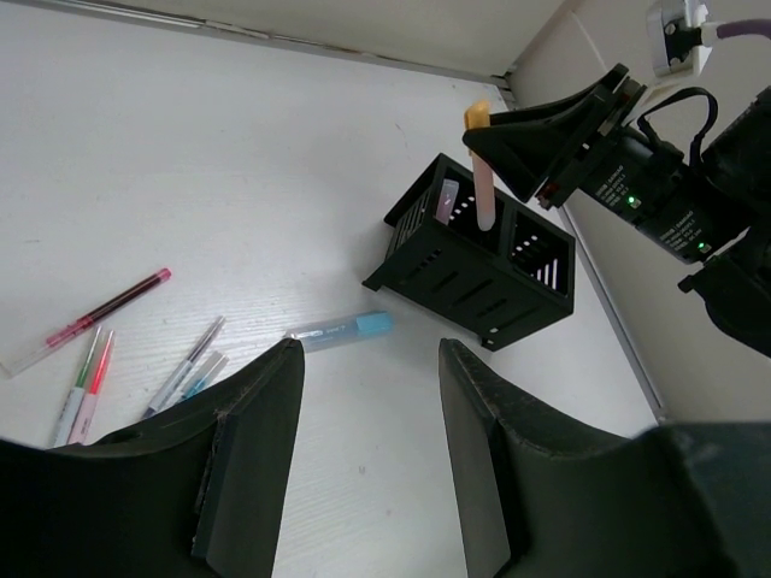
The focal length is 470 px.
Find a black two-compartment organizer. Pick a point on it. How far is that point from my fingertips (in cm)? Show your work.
Where the fingertips would meet: pixel (370, 347), depth ≈ 14.9 cm
Black two-compartment organizer: pixel (501, 282), depth ≈ 46.6 cm
Ahead = object depth - fingertip depth = 46.6 - 14.9 = 31.7 cm
Right of the fingertips ≈ 11.7 cm
Down from the fingertips ≈ -3.0 cm
Total distance = √(ahead² + right² + down²) = √(31.7² + 11.7² + (-3.0)²) = 33.9 cm
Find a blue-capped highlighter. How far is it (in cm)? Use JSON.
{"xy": [346, 330], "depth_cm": 48.4}
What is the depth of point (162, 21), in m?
0.553
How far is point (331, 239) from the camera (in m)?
0.537
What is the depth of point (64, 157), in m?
0.432
